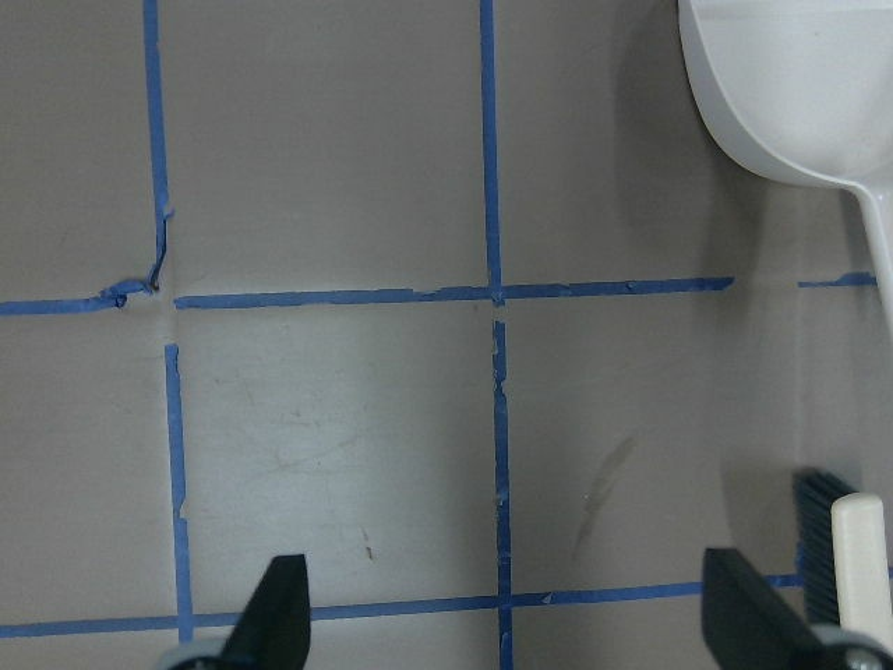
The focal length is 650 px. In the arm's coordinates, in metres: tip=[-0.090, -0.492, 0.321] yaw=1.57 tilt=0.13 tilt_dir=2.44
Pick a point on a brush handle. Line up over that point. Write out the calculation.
Brush handle: pixel (857, 515)
Spot straight below the gripper: (434, 409)
Gap right in the image: about 0.296 m
Gap up in the image: about -0.080 m
Image right, in the arm's axes = (cos(yaw), sin(yaw)) = (cos(1.57), sin(1.57)) = (0.001, 1.000)
Image up, in the arm's axes = (-sin(yaw), cos(yaw)) = (-1.000, 0.001)
Move = gap right * image right + gap up * image up = 0.296 * (0.001, 1.000) + (-0.080) * (-1.000, 0.001) = (0.080, 0.296) m
New position = tip + move = (-0.090, -0.492) + (0.080, 0.296) = (-0.010, -0.196) m
Length of the move = sqrt(0.080^2 + 0.296^2) = 0.307 m
Lined up before the move (within 0.02 m)? 0.307 >= 0.02, so no
